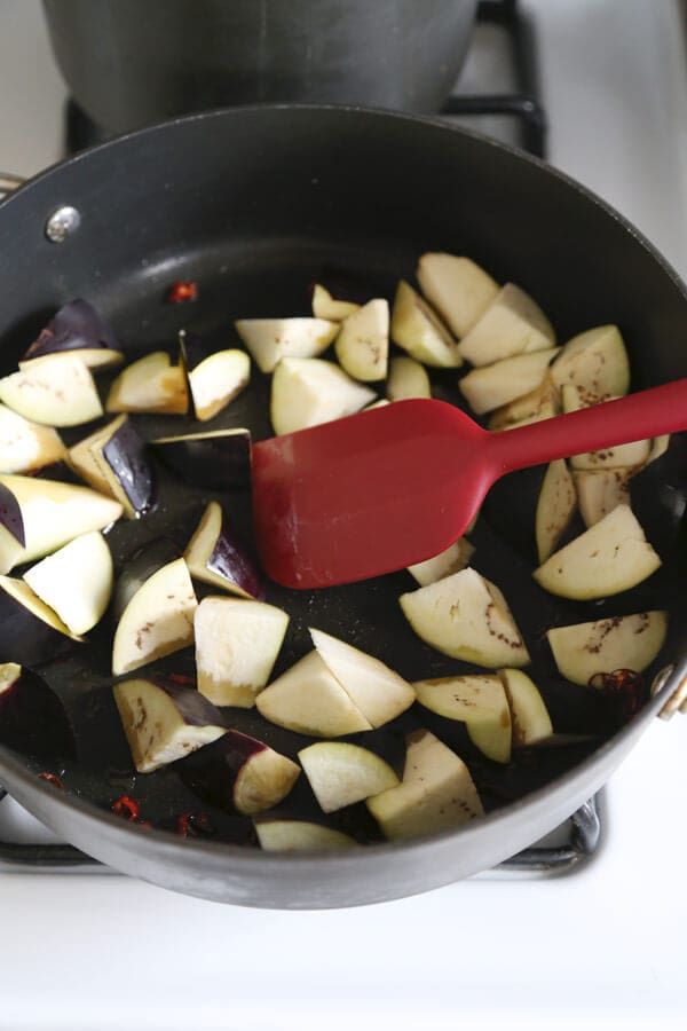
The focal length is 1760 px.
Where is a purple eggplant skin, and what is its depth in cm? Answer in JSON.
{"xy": [208, 459], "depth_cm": 69.3}
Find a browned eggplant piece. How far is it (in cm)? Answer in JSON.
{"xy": [239, 774], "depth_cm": 61.7}
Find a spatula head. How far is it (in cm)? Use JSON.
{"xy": [366, 492], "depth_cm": 66.5}
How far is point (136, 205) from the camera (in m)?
0.737
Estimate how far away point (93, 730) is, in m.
0.648
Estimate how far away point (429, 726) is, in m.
0.648
